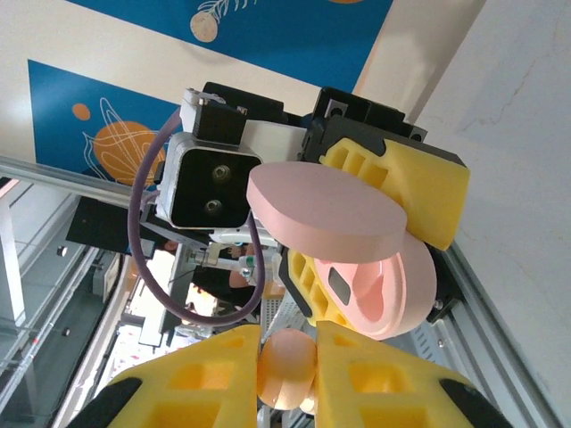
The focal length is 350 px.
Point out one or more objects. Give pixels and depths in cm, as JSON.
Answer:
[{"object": "open case", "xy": [388, 278], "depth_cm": 12.2}]

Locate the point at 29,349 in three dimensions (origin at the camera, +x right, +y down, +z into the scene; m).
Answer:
(-3.175, 1.702, 4.339)

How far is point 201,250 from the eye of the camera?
1.045 metres

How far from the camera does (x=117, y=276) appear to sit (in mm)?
5734

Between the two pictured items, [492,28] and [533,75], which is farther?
[492,28]

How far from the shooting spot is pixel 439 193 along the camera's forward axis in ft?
0.423

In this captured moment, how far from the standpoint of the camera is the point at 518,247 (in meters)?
0.395

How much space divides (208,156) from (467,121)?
0.500 m

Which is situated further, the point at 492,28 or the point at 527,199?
the point at 492,28

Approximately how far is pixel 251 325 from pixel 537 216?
41.3cm

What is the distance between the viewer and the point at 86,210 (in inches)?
35.34

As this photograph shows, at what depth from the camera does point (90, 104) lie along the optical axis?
27.81 inches

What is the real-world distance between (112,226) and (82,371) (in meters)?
4.847

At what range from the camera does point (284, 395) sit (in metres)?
0.077

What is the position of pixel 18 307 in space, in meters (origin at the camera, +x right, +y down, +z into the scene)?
(-3.110, 1.093, 4.065)

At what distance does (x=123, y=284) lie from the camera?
5417 mm

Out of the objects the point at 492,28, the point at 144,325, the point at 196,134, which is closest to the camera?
the point at 196,134

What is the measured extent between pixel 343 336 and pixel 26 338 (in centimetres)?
557.7
